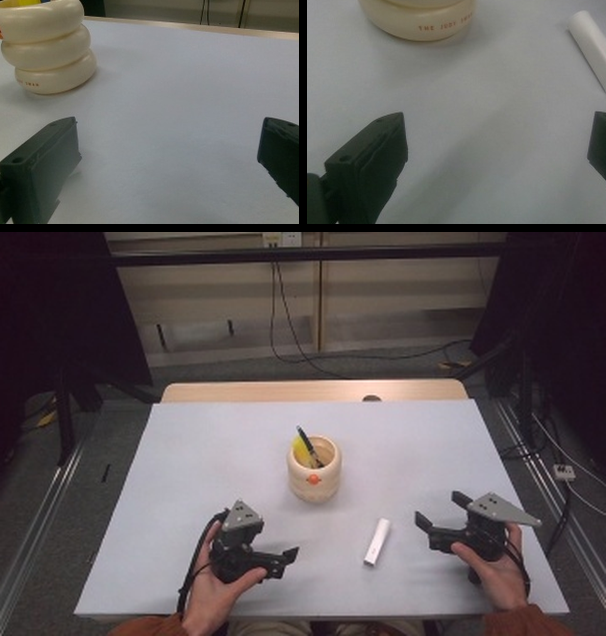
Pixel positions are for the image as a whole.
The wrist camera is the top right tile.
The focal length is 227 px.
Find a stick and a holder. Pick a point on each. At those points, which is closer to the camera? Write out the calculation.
Stick: pixel (601, 50), depth ~ 21.0 cm
Holder: pixel (417, 10), depth ~ 16.9 cm
Compare the depths: 16.9 < 21.0
Closer to the camera: holder
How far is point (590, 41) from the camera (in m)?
0.22
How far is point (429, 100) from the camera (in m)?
0.17
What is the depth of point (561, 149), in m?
0.17
